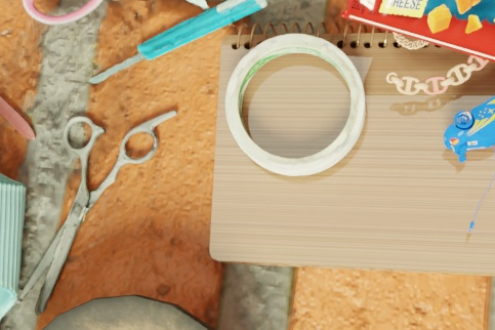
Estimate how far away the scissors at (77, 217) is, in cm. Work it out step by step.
Opposite edges: (176, 110), (34, 311)
Actual size across the view ≈ 17.4 cm
Size in the image = sqrt((176 - 34)^2 + (311 - 110)^2) = 246 px
Focal length ≈ 940 px
Distance = focal length * actual size / size in the image = 940 * 17.4 / 246 = 66.5 cm
